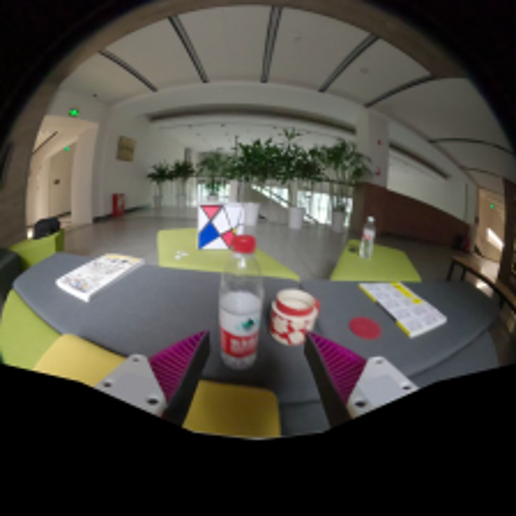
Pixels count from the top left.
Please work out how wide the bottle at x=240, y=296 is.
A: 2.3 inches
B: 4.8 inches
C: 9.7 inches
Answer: A
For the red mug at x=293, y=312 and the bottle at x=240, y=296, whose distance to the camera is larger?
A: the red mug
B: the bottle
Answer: A
